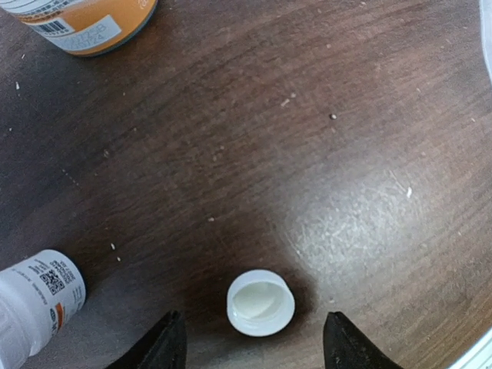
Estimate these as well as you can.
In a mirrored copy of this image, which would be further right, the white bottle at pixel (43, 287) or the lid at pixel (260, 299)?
the white bottle
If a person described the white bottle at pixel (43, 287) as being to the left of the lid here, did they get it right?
yes
